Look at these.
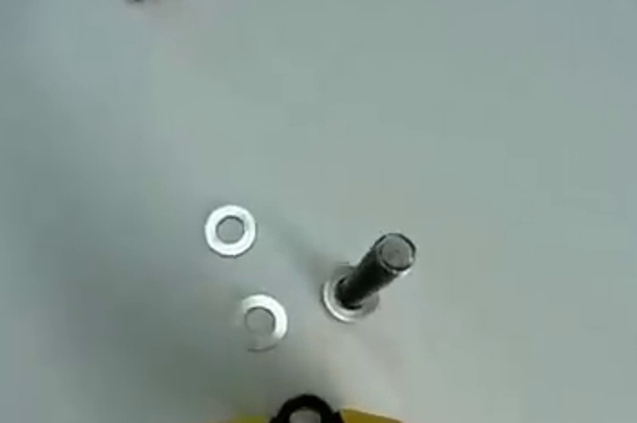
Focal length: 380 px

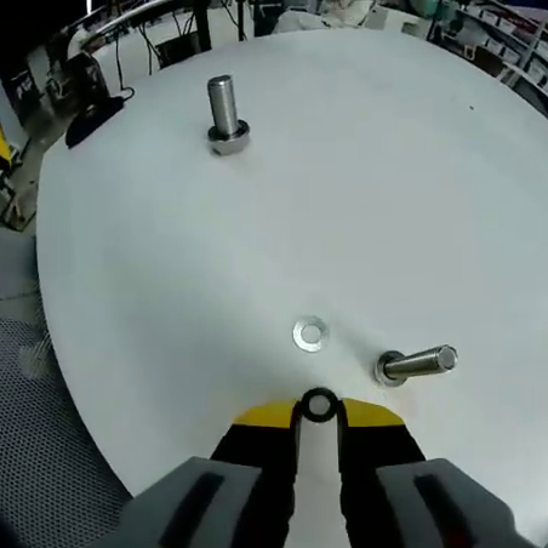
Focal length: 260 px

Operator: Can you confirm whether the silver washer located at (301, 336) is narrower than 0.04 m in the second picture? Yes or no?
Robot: Yes.
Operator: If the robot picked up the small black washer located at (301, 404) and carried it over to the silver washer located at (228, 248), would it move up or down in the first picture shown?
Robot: Up.
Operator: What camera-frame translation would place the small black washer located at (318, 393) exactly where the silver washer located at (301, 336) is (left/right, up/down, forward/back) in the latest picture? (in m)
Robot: Left: 0.009 m / up: 0.028 m / forward: 0.012 m.
